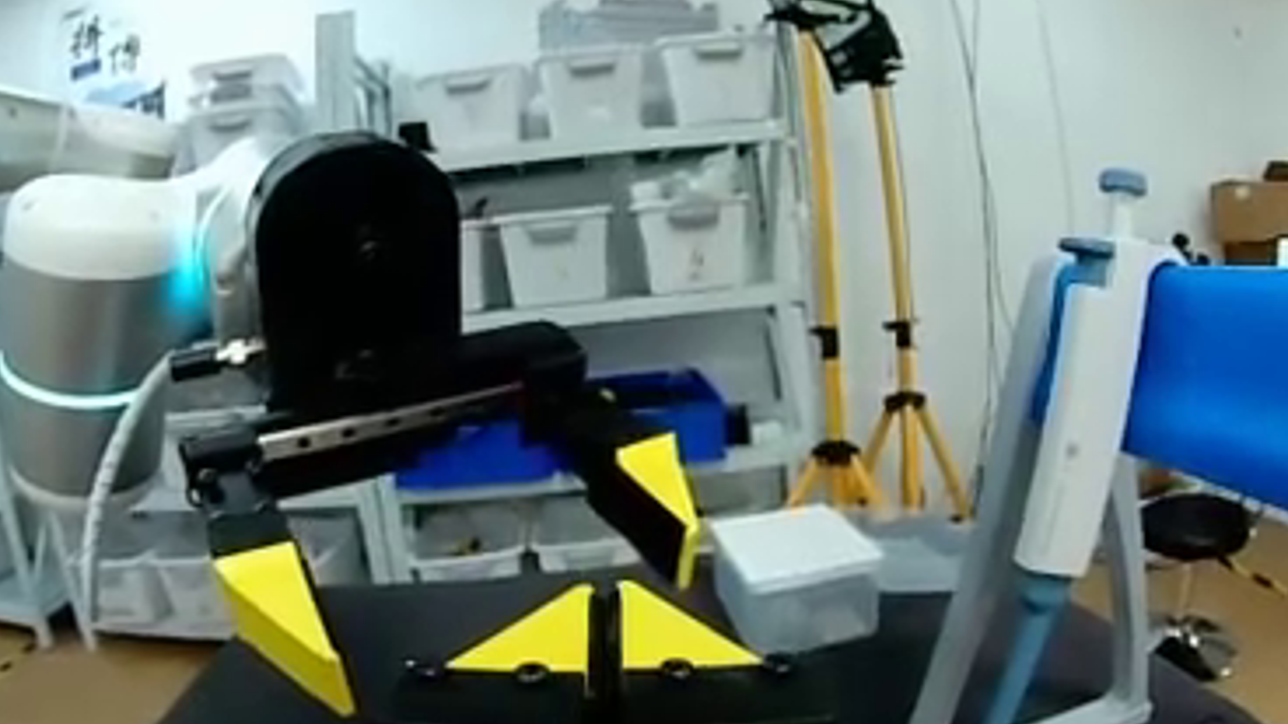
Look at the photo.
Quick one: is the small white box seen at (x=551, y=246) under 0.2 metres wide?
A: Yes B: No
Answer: B: No
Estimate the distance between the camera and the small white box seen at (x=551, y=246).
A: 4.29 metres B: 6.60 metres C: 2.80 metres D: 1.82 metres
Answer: D: 1.82 metres
